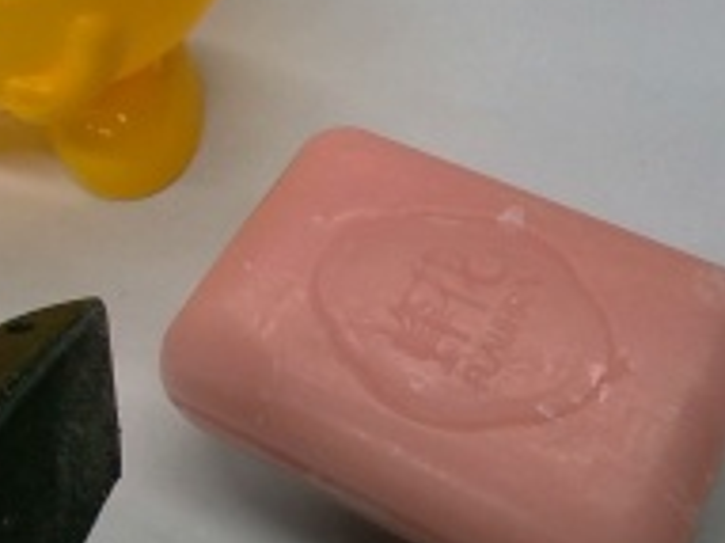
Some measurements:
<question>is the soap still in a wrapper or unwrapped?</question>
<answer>Unwrapped</answer>
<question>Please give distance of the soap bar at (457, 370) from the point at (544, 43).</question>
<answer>9.2 cm</answer>
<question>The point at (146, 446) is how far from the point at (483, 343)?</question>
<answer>6.2 cm</answer>
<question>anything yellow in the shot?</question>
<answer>Yes, there's a glossy yellow-orange object in the top left corner.</answer>
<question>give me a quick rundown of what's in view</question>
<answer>A pink bar of soap with an oval stamped mark lies on a pale surface, running off the right side of the frame. Part of a shiny yellow-orange object shows at the top left. A dark, angular piece pokes in from the left edge below it.</answer>
